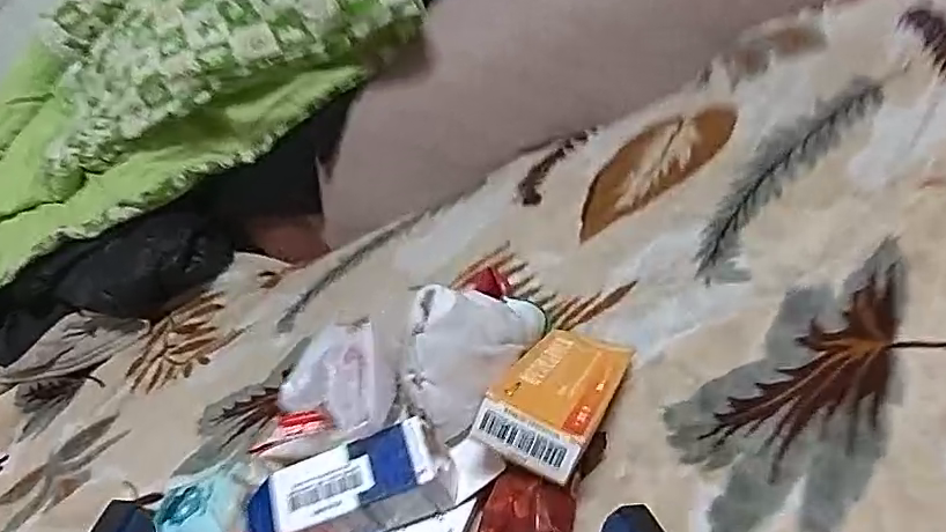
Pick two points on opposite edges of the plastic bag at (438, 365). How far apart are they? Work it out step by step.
Actual span ≈ 6.1 cm
Edges: (409, 403), (492, 297)
Span in pixels = √((492 - 409)² + (403 - 297)²) = 135 px
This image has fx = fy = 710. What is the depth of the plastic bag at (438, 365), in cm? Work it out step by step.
Depth = focal length × actual span / span in pixels = 710 × 6.1 / 135 = 32.1 cm
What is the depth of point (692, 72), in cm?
59.4
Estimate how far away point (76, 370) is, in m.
0.762
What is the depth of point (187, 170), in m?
0.707
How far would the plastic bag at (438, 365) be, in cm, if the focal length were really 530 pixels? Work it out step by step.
Depth = focal length × actual span / span in pixels = 530 × 6.1 / 135 = 23.9 cm
